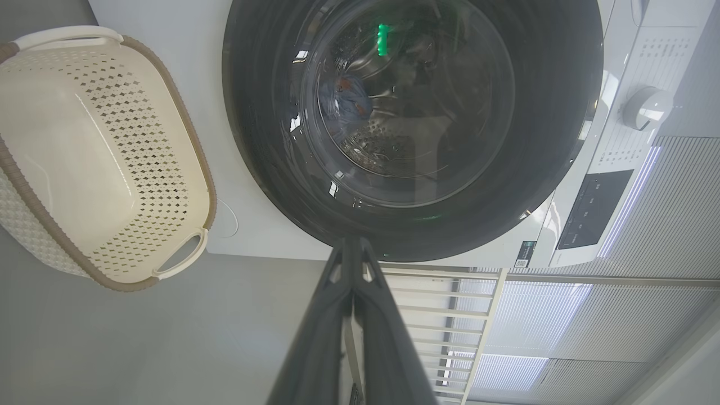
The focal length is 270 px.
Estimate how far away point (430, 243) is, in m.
0.434
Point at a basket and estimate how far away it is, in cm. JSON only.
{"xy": [108, 190], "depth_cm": 41.5}
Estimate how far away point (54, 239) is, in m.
0.237
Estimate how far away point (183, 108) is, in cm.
39.8
